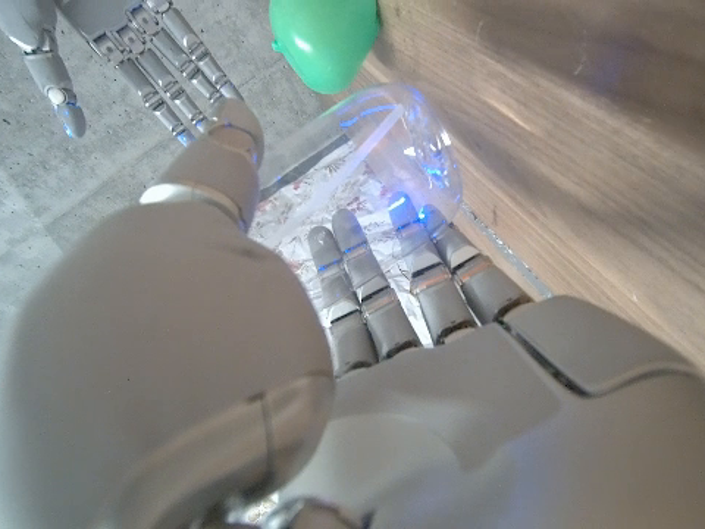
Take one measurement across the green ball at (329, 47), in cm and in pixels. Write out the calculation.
Physical size ≈ 7.0 cm
Edge pixels: (273, 47), (370, 47)
Apparent size = 370 - 273 = 97 px
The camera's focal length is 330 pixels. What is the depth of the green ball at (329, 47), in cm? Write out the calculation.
Distance = focal length × physical size / apparent size = 330 × 7.0 / 97 = 23.8 cm
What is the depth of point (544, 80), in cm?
13.5
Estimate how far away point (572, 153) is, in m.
0.145
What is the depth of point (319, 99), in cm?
89.1
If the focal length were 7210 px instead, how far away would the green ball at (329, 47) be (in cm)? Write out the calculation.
Distance = focal length × physical size / apparent size = 7210 × 7.0 / 97 = 520.3 cm
